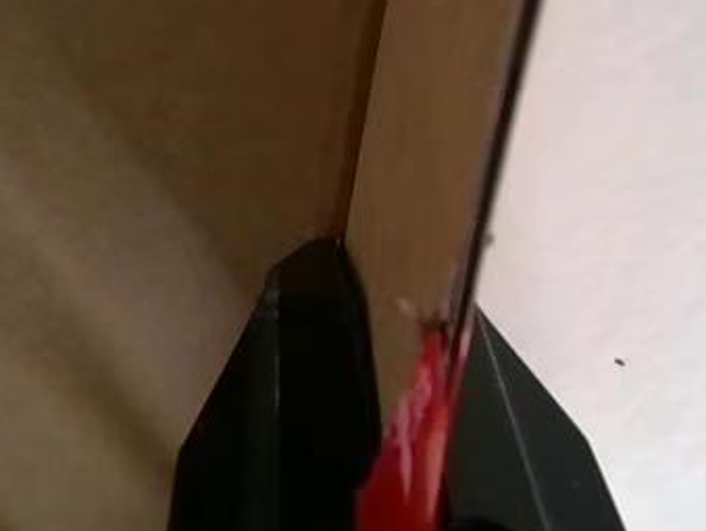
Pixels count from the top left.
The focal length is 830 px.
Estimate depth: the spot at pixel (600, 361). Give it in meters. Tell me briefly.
Roughly 0.13 m from the viewpoint.

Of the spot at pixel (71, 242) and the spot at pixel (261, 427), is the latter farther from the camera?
no

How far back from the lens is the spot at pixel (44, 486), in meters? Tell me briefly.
About 0.12 m from the camera.

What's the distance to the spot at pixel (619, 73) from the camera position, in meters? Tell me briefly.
Estimated at 0.11 m.

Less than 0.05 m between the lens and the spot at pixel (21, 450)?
no

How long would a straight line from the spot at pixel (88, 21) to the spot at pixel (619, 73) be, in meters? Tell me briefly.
About 0.07 m.

